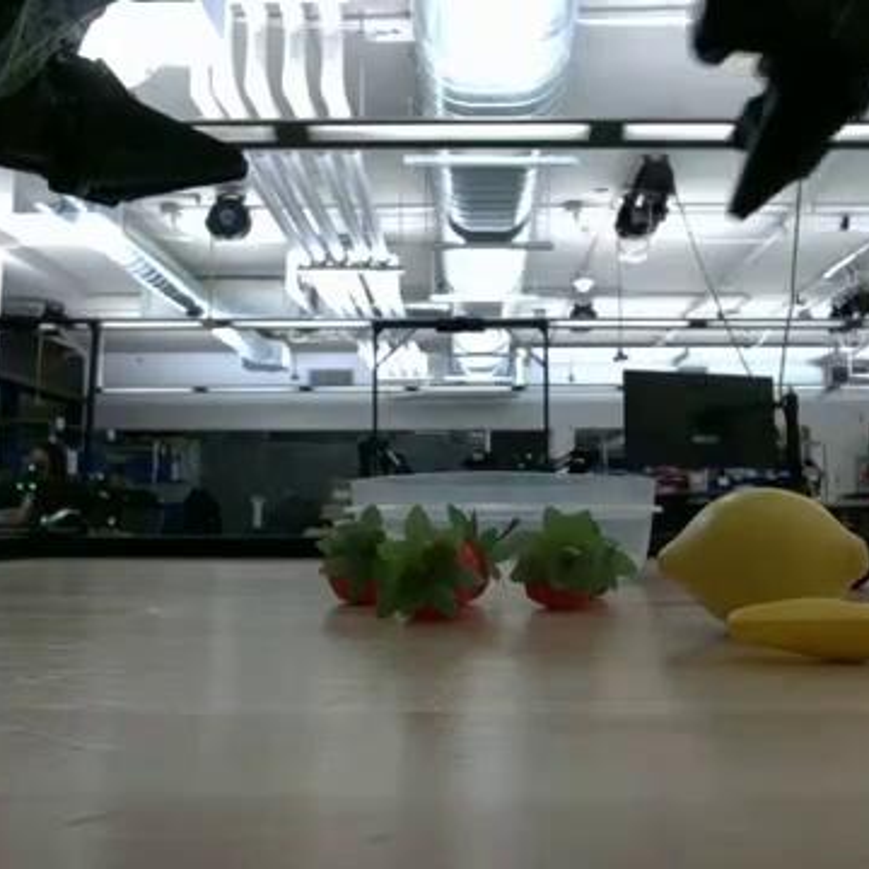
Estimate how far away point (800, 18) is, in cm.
43.2
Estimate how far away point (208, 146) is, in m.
0.41
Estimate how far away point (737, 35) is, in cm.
47.1
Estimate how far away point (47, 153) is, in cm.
34.7
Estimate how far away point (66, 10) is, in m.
0.40
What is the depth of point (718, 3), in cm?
44.4
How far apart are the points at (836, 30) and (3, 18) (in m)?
0.39
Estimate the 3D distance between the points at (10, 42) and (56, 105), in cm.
4.2
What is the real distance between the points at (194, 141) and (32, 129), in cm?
9.1
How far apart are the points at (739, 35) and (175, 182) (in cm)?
34.3
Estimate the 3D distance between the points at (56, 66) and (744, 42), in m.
0.38
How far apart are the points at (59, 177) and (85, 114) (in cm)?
7.5
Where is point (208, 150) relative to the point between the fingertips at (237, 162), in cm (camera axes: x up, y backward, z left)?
-0.1, 2.3, 0.8
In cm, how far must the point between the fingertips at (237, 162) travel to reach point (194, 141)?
3.0
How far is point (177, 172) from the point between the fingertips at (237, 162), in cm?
3.8
